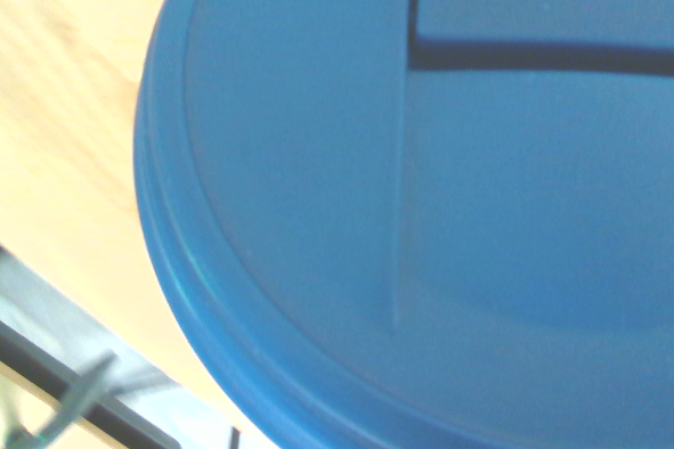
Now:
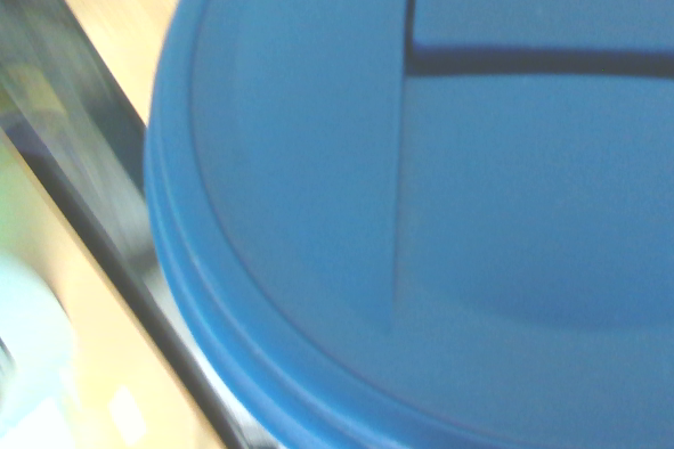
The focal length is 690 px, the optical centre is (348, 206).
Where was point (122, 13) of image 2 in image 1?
out of view
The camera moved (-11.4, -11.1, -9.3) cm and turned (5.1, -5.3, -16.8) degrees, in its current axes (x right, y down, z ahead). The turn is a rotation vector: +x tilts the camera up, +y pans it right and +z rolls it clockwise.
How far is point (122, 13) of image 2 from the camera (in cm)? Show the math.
In image 1: out of view, so can't triangulate
Depth by eye: about 43.6 cm
